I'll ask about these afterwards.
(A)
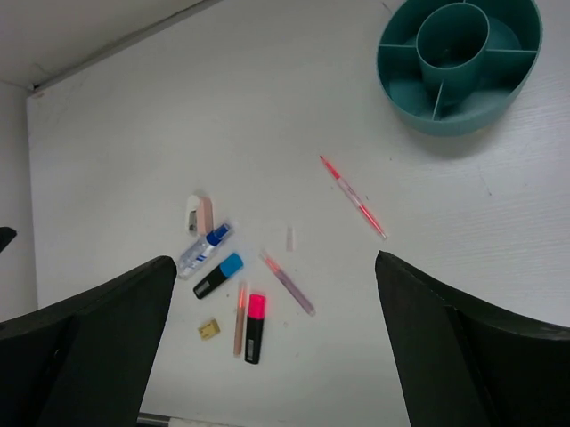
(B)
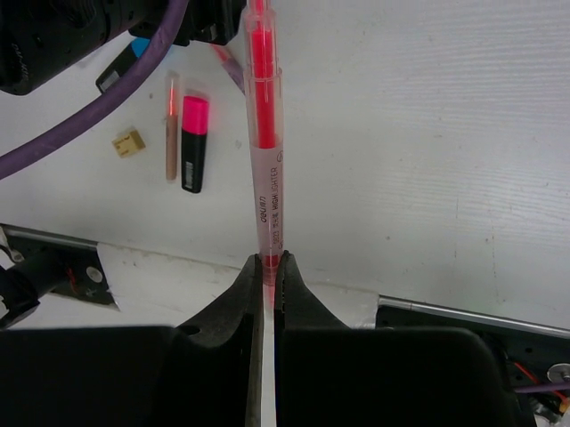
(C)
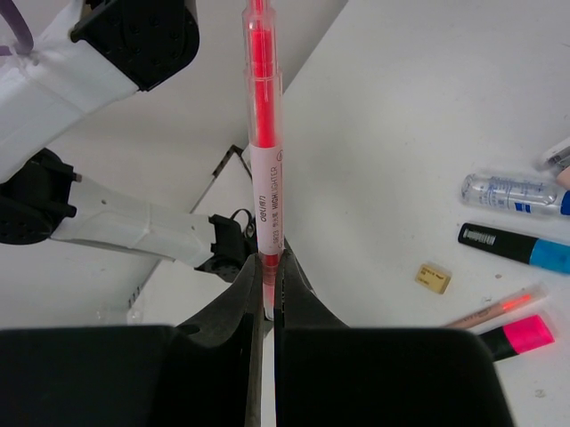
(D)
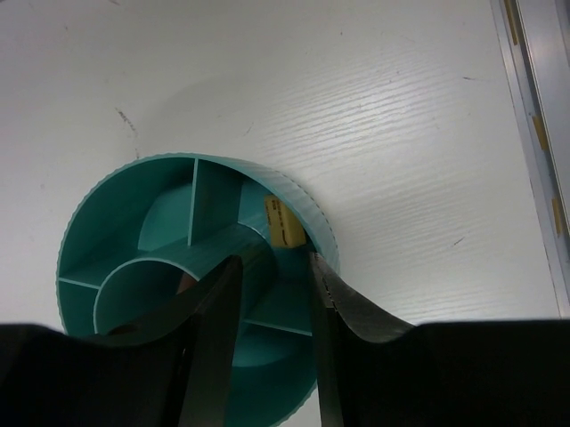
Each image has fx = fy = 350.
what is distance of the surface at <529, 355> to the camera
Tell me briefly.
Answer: Roughly 1.2 in.
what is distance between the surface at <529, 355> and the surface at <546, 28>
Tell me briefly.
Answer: It comes to 10.5 in.
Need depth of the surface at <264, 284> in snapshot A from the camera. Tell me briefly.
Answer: 21.2 in or so.
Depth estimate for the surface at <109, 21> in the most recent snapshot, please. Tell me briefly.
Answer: Estimated at 10.2 in.
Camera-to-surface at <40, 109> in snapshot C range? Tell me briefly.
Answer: 10.1 in from the camera.
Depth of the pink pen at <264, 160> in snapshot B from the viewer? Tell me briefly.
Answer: Depth: 4.1 in.
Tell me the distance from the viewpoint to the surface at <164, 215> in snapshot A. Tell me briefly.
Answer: Somewhere near 24.7 in.
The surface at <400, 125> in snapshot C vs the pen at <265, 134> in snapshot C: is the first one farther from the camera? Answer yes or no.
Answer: Yes.
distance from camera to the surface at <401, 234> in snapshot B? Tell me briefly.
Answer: It's about 13.7 in away.
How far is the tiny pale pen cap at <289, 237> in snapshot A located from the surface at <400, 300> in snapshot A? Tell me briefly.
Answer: Roughly 16.0 in in a straight line.
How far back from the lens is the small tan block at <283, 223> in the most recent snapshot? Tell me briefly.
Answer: 8.1 in.
